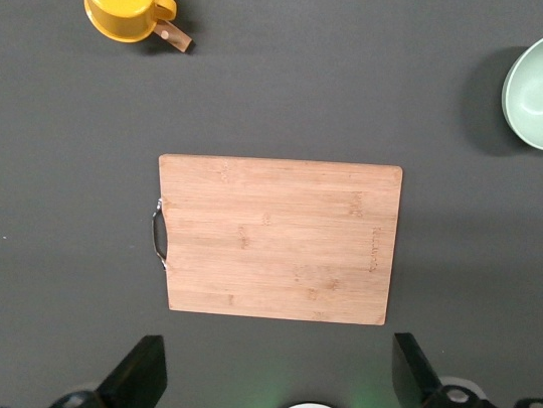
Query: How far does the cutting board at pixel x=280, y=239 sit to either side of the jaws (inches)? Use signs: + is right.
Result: -1.0
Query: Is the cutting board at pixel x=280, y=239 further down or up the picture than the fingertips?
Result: up
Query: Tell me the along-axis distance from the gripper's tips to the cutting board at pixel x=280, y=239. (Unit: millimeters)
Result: 393
